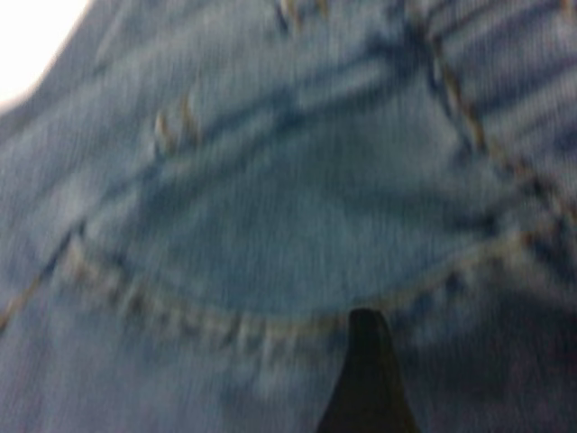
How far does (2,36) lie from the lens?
8.75 inches

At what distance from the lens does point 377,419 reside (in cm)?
8.3

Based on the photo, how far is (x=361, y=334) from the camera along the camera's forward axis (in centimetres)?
11.1

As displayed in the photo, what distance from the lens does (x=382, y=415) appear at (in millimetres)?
84

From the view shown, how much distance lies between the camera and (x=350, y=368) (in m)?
0.099
